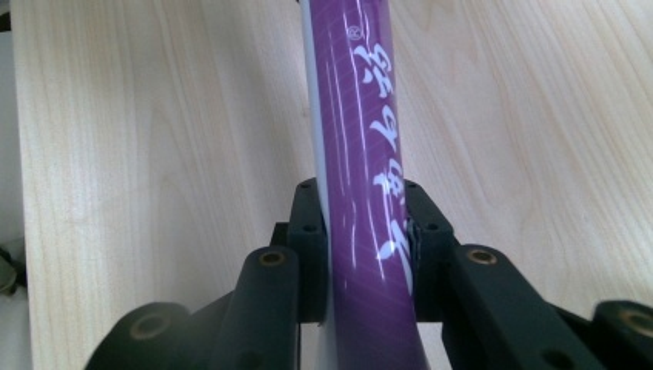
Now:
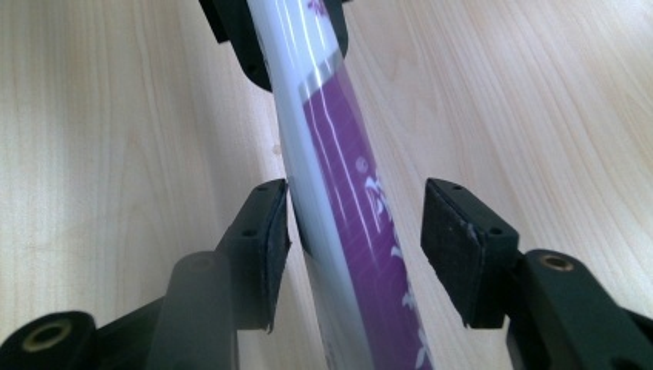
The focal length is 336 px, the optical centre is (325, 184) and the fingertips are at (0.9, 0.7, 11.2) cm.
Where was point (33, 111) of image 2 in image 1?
[59, 88]
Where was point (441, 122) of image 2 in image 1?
[483, 73]
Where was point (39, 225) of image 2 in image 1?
[75, 200]
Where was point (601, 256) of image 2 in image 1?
out of view
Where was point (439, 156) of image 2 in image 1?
[482, 111]
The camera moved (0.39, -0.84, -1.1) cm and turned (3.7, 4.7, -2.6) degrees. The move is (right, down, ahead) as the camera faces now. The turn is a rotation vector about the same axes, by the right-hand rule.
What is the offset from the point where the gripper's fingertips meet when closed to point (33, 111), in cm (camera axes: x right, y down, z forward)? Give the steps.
Same point in image 1: (59, 88)
Lens distortion: small, but the point shifts too little to triangulate reliably
Depth by eye ≈ 18.6 cm
Right of the camera ≈ -16.4 cm
Down from the camera ≈ -4.1 cm
From the fingertips = (right, down, depth) - fingertips = (-16.4, -4.1, 18.6) - (0.9, 0.7, 11.2) = (-17.3, -4.8, 7.4) cm
If I closed now, would that point be between the fingertips? no
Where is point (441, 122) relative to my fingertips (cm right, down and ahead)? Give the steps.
Same point in image 1: (483, 73)
Lens distortion: small
Corrected for the turn = (483, 73) rotated by (-3.7, -4.7, 2.6) degrees = (452, 106)
Parallax in y = 106 - 122 = -16 px
Pixels from centre = 106 - 184 = -78 px
Depth = (focal length · move down - pixels from centre · move ahead) / parallax = (336 · (-0.84) - (-78) · (-1.1)) / (-16) = (-282.24 - 85.8) / (-16) = -368.04 / (-16) = 23.0 cm
Right of the camera = (x - centre x) · depth / focal length = (441 - 325) · 23.0 / 336 = 7.9 cm
Down from the camera = (y - centre y) · depth / focal length = (122 - 184) · 23.0 / 336 = -4.2 cm
From the fingertips = (right, down, depth) - fingertips = (7.9, -4.2, 23.0) - (0.9, 0.7, 11.2) = (7.0, -4.9, 11.8) cm
If I closed now, would that point be between the fingertips? no
